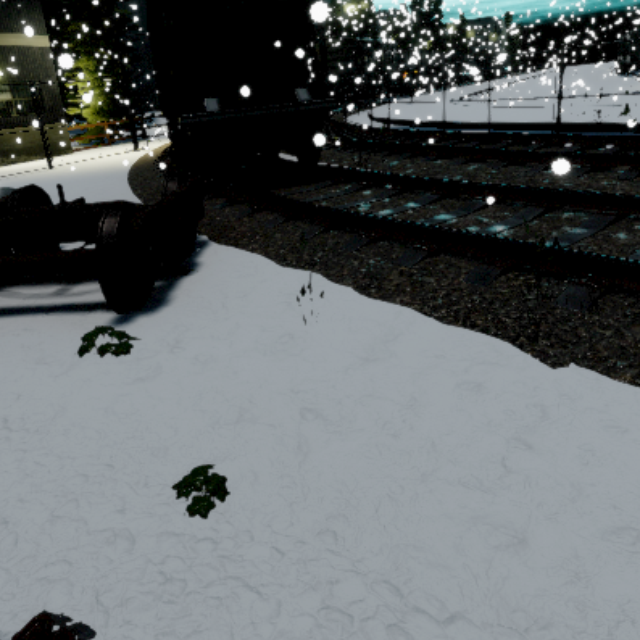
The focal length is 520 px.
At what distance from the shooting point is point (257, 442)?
113 inches

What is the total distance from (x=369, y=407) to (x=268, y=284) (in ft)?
7.46

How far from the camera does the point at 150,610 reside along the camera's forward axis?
1.91 meters

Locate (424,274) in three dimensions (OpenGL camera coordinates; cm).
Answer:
(93, 44, -481)

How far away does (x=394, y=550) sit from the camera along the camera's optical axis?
2.24 meters

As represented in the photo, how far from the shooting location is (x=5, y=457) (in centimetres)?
278

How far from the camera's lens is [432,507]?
2.45 m

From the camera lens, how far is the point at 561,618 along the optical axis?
1980mm

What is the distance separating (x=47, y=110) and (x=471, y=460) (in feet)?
86.1

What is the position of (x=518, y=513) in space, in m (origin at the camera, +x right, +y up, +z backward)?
(0.82, -0.79, -2.39)

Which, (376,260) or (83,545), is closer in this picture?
(83,545)

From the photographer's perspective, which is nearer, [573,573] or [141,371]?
[573,573]

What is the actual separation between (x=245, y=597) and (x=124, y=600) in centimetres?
44

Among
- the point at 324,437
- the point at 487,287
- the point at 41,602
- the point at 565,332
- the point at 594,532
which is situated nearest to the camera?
the point at 41,602

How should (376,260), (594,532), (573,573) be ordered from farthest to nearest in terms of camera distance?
(376,260), (594,532), (573,573)

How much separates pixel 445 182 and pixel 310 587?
6432 mm

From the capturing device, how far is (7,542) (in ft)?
7.16

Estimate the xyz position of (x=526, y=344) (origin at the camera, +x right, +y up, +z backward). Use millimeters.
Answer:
(1374, -132, -3695)

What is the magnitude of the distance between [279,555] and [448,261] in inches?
136

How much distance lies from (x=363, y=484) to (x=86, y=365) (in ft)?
7.69

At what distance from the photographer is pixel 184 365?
3713 mm

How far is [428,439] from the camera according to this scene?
2849mm

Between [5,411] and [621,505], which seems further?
[5,411]
